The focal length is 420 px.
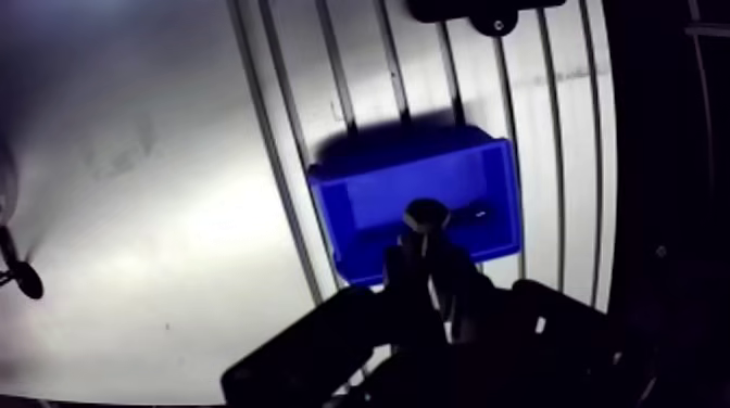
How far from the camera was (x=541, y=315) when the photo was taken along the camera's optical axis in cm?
11.9

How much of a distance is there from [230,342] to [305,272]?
0.453ft

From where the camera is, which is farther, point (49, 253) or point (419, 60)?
point (49, 253)

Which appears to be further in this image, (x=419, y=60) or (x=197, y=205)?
(x=197, y=205)

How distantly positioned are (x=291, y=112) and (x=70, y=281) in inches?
14.27

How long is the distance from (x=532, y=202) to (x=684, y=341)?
2.718ft

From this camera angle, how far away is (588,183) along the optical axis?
391 mm

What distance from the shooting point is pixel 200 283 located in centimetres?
43.3

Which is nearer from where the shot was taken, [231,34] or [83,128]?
[231,34]

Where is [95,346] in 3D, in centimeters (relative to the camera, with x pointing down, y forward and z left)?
(19.4, 48.2, 35.6)

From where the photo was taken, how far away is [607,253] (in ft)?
1.383

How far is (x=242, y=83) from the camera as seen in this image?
1.160 feet

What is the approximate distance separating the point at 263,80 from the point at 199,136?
0.080 meters

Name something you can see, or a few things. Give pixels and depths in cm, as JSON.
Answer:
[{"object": "bolt", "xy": [427, 214], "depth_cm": 16.6}]

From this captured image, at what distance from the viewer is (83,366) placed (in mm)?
501

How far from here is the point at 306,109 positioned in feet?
1.220

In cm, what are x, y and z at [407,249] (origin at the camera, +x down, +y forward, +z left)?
(1.6, 16.1, -2.3)

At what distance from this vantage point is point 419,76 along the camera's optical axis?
360 millimetres
